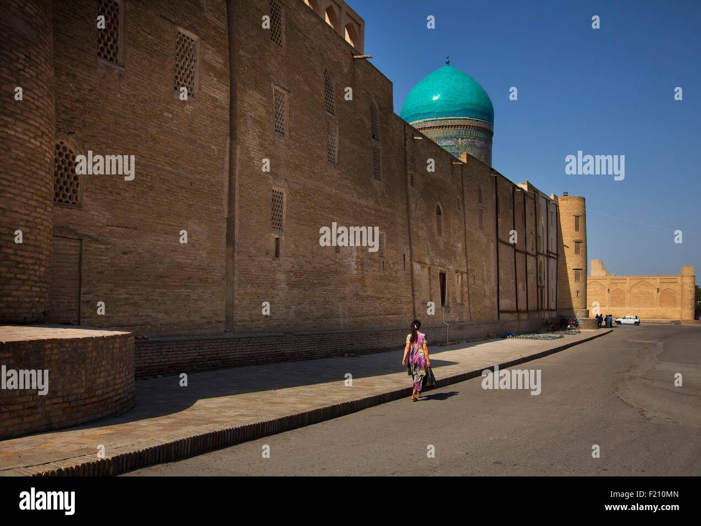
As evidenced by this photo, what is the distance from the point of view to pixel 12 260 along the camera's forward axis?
6898 mm

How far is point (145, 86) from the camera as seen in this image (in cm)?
1042

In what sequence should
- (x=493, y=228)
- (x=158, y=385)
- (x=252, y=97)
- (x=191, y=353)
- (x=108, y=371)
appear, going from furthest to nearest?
(x=493, y=228)
(x=252, y=97)
(x=191, y=353)
(x=158, y=385)
(x=108, y=371)

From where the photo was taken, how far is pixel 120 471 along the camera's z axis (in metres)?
4.70

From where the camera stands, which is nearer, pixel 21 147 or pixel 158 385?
pixel 21 147

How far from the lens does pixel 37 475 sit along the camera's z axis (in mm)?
4120

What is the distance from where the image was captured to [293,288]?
14.2 metres

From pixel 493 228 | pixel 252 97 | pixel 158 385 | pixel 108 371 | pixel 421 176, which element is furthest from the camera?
pixel 493 228

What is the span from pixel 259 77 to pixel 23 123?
7.08 meters

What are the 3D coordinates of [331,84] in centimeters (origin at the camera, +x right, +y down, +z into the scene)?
(-52, -485, 1683)

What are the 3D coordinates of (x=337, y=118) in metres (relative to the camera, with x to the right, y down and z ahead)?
(-0.36, -3.98, 17.00)

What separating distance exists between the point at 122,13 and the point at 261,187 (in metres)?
4.38

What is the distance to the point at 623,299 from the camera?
59.6 meters

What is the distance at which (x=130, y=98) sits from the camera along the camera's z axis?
10070 mm

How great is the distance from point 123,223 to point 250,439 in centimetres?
513

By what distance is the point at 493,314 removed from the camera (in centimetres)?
2944

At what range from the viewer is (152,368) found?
30.7 ft

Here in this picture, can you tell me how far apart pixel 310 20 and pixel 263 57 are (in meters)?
2.82

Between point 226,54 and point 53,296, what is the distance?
247 inches

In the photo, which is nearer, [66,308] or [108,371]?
[108,371]

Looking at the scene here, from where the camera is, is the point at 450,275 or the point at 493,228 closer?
the point at 450,275

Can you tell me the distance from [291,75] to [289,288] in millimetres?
5075
